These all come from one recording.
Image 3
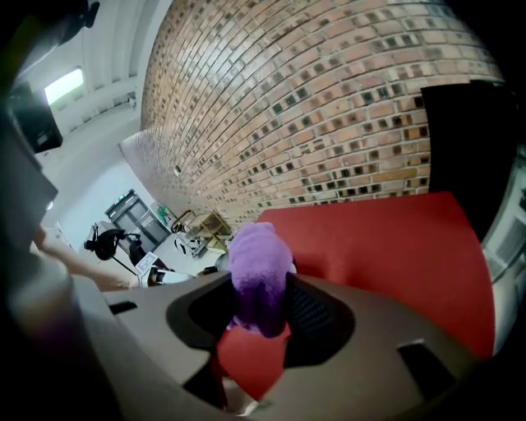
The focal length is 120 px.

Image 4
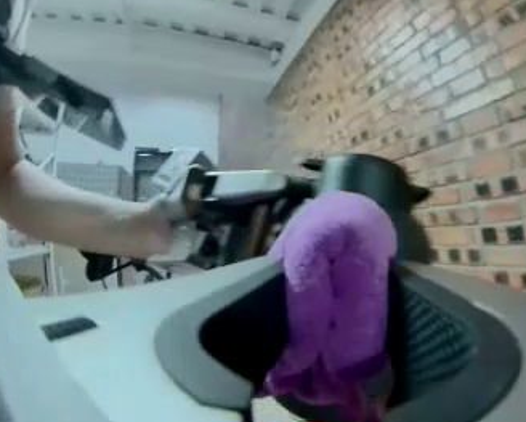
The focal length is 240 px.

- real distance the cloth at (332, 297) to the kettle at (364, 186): 12 cm
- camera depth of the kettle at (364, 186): 19 cm
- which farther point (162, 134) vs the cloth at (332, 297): Point (162, 134)
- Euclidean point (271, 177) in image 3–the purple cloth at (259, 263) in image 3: 78 cm
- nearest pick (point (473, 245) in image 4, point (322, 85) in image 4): Point (473, 245) in image 4
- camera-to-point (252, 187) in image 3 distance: 98 cm
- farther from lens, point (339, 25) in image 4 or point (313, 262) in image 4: Point (339, 25) in image 4
